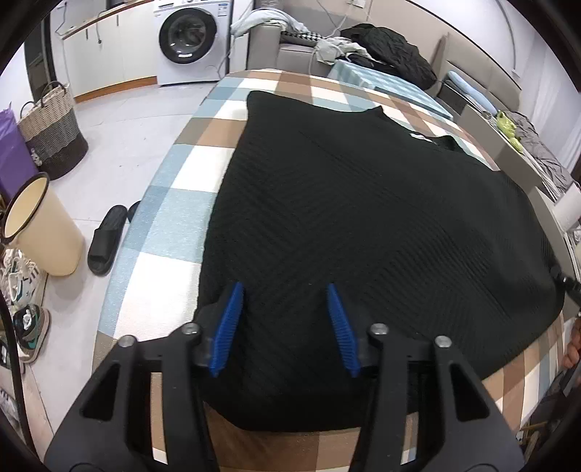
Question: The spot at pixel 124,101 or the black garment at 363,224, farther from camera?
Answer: The spot at pixel 124,101

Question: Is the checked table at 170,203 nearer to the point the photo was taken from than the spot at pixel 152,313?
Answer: No

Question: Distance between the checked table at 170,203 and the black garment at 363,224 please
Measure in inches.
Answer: 6.7 in

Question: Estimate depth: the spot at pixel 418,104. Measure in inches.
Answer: 37.9 in

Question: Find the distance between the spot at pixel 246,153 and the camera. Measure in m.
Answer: 0.191 m

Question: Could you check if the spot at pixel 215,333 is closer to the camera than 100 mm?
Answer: Yes

